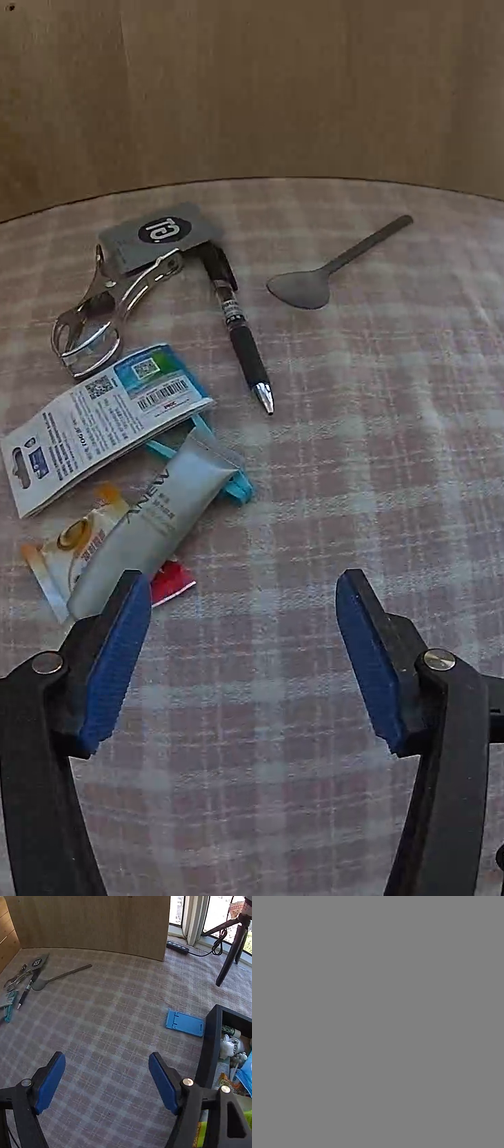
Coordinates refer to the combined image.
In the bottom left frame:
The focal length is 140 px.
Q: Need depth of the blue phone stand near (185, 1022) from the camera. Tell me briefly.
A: The z-distance from the camera to the blue phone stand near (185, 1022) is 26.6cm.
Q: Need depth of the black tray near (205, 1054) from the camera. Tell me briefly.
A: The z-distance from the camera to the black tray near (205, 1054) is 21.8cm.
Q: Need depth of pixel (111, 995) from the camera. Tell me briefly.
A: The z-distance from the camera to pixel (111, 995) is 30.5cm.
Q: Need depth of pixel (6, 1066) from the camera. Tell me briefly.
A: The z-distance from the camera to pixel (6, 1066) is 23.9cm.
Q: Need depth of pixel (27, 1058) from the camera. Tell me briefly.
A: The z-distance from the camera to pixel (27, 1058) is 25.0cm.
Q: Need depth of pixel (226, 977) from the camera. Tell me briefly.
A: The z-distance from the camera to pixel (226, 977) is 32.1cm.
